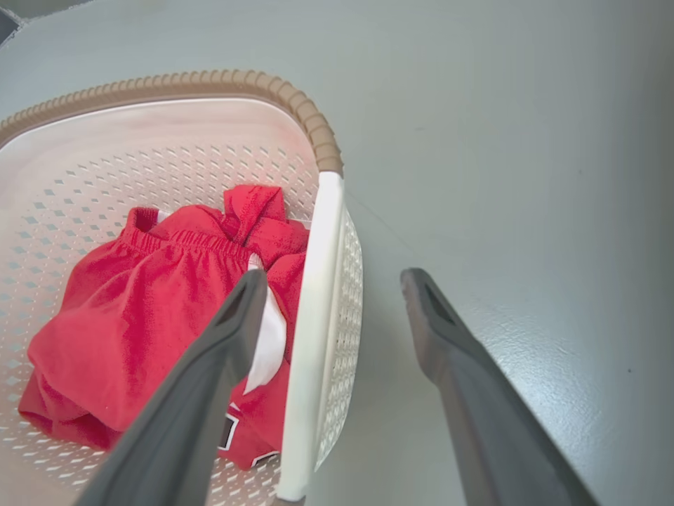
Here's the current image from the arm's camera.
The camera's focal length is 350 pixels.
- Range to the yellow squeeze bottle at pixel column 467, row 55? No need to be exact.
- I'd need a view that shows the yellow squeeze bottle, and this one doesn't.
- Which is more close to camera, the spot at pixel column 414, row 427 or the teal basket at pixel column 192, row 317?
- I don't see any teal basket in this image.
